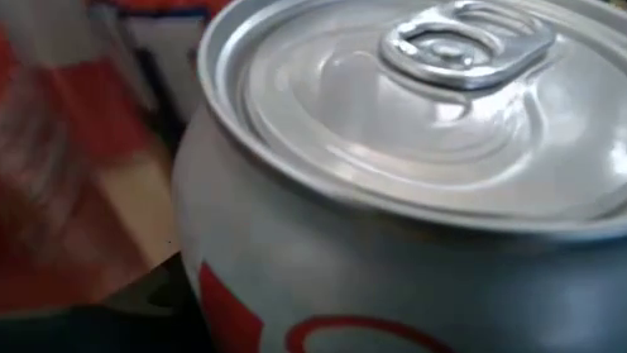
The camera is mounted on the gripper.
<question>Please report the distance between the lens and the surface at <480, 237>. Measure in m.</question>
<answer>About 0.056 m.</answer>
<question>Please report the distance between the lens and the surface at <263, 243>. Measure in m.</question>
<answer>About 0.064 m.</answer>
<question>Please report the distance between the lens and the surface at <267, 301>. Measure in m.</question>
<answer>About 0.062 m.</answer>
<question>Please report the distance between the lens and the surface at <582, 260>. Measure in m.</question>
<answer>About 0.057 m.</answer>
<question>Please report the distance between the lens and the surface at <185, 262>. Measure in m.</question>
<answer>About 0.075 m.</answer>
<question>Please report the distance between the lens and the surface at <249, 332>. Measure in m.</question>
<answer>About 0.064 m.</answer>
